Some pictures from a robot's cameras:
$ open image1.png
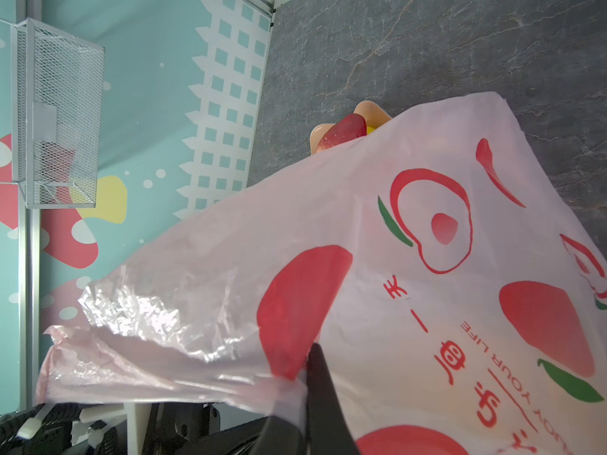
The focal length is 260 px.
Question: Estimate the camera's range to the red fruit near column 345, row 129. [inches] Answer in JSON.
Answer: {"estimate_in": 11.2}

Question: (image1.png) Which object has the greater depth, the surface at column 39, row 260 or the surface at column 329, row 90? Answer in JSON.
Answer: {"estimate": "surface at column 39, row 260"}

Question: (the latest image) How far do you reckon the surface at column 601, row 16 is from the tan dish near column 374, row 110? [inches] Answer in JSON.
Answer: {"estimate_in": 8.2}

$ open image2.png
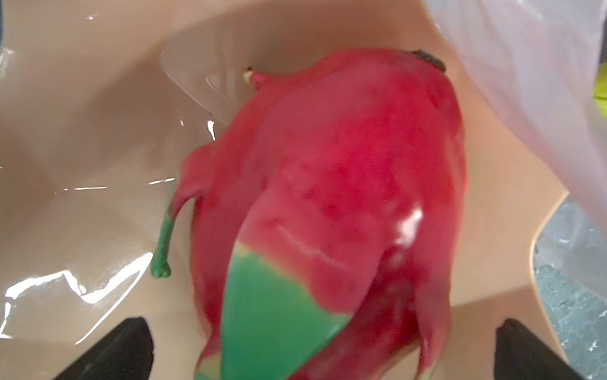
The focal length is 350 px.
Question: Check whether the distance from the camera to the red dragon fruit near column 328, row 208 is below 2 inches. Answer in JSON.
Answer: {"estimate": false}

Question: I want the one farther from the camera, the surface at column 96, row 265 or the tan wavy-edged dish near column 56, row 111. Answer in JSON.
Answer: {"estimate": "surface at column 96, row 265"}

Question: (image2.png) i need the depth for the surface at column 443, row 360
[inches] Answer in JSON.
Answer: {"estimate_in": 6.5}

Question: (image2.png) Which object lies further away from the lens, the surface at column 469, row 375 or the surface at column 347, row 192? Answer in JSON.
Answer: {"estimate": "surface at column 469, row 375"}

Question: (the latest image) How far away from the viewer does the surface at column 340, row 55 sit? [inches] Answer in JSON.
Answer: {"estimate_in": 3.9}

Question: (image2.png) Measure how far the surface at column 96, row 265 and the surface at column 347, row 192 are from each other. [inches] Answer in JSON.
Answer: {"estimate_in": 5.7}

